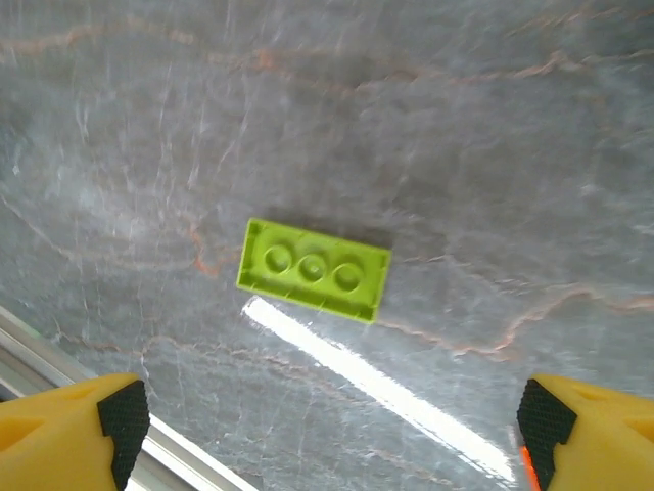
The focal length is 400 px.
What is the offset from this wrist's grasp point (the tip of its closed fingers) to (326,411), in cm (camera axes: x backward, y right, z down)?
(-9.7, -0.3, 4.6)

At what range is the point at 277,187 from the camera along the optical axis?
0.186m

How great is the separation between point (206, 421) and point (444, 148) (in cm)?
17.6

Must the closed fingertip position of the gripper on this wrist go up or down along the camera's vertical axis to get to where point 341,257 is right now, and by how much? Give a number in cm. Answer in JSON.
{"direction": "up", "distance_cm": 2.9}

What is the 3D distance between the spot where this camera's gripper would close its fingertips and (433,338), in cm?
9.5

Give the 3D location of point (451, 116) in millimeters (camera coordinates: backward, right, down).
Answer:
(-168, 51, -53)

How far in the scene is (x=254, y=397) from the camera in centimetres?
19.7

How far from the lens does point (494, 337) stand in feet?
0.564

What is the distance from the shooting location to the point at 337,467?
19.2cm

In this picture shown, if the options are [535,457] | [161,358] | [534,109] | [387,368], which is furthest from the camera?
[161,358]

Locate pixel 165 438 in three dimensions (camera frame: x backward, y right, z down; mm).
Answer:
(-210, -88, 104)

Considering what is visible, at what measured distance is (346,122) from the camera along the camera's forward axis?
0.177 m

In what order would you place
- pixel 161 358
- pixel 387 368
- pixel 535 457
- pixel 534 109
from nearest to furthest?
pixel 535 457, pixel 534 109, pixel 387 368, pixel 161 358

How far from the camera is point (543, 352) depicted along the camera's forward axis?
0.168 m

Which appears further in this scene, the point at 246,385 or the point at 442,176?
the point at 246,385

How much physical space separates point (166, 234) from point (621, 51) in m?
0.213

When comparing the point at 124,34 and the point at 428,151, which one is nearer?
the point at 428,151

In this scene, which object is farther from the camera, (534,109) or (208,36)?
(208,36)

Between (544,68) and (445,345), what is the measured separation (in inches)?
4.81

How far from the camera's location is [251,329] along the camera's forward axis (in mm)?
194

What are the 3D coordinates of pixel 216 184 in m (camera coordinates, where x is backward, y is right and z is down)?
(-0.192, -0.055, -0.028)

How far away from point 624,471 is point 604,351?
12.2cm

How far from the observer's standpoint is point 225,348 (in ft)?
0.650

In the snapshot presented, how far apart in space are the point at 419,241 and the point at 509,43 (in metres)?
0.089

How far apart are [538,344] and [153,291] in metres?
0.183

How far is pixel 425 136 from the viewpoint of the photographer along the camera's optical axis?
0.560 ft

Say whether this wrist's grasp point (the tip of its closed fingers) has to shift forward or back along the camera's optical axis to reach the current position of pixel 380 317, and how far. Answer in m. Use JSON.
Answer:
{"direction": "forward", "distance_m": 0.088}
